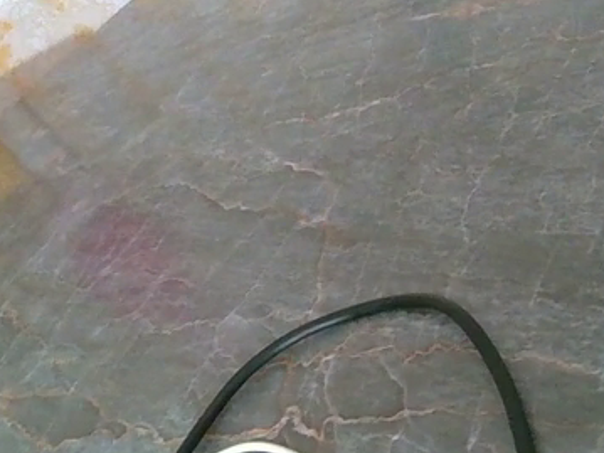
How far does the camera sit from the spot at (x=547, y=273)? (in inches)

5.3 in.

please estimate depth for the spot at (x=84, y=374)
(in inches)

8.2 in.

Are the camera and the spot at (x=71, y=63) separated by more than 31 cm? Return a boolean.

True

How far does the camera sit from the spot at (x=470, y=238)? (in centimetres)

15.6 cm.

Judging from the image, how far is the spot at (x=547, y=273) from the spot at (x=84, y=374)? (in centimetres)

14.4 cm.

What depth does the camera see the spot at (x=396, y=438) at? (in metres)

0.128 m.

